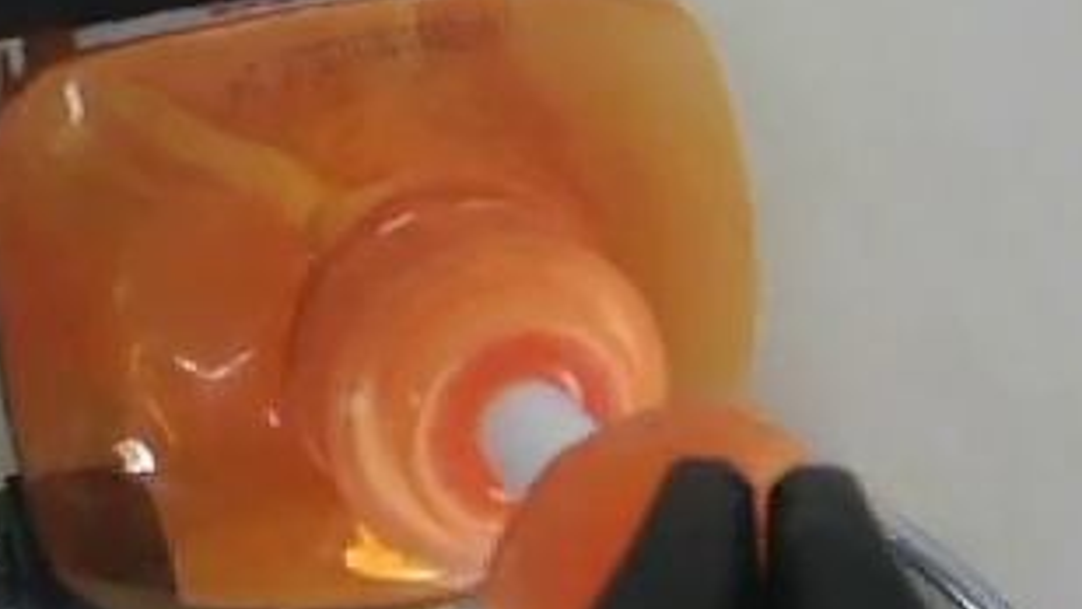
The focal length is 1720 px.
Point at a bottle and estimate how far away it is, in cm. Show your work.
Position in the image: (288, 236)
Edge pixels: (4, 382), (749, 200)
Size in pixels = √((749 − 4)² + (382 − 200)²) = 767 px
Actual size ≈ 9.7 cm
Distance = focal length × actual size / size in pixels = 1720 × 9.7 / 767 = 21.8 cm
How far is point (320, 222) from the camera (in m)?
0.216
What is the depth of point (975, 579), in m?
0.381
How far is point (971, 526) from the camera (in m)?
0.394
